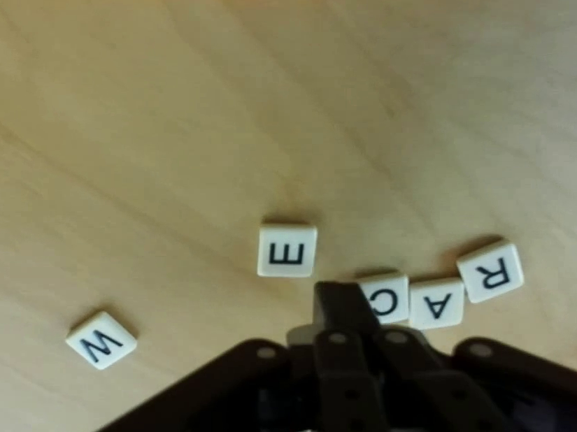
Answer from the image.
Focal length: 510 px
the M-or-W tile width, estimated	2 centimetres
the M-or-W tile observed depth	18 centimetres
